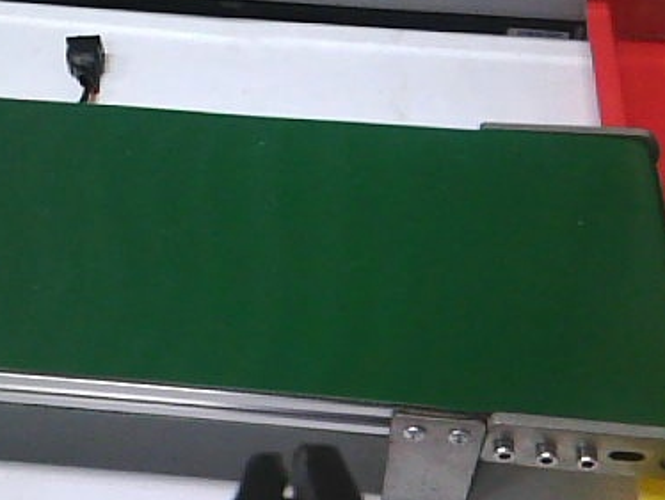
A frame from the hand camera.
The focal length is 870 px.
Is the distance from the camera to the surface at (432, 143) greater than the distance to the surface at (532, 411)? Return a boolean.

true

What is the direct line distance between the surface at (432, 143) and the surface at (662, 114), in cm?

18.6 centimeters

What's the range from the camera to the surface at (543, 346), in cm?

32.4 centimeters

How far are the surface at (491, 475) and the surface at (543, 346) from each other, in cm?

7.0 centimeters

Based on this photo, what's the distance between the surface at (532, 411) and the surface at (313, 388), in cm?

7.6 centimeters

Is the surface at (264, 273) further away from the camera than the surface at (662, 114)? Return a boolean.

false

